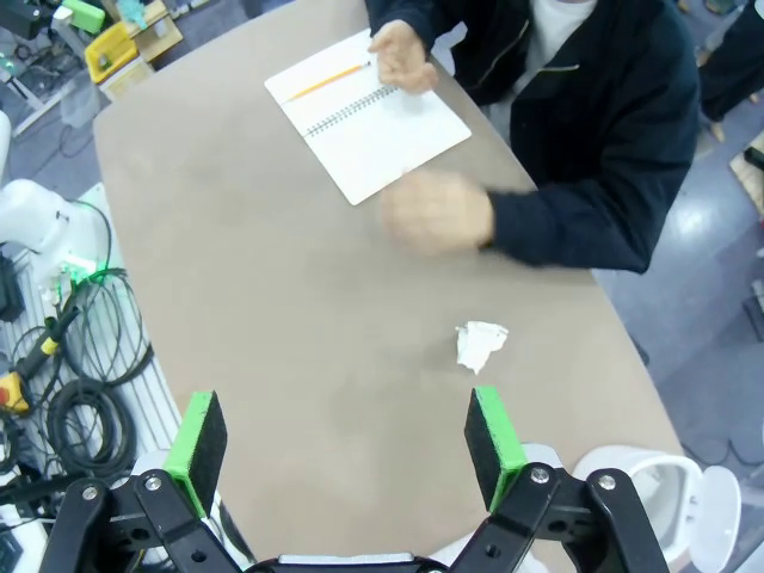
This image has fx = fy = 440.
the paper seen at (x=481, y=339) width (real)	66 millimeters
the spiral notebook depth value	611 millimeters
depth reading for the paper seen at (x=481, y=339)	540 millimeters
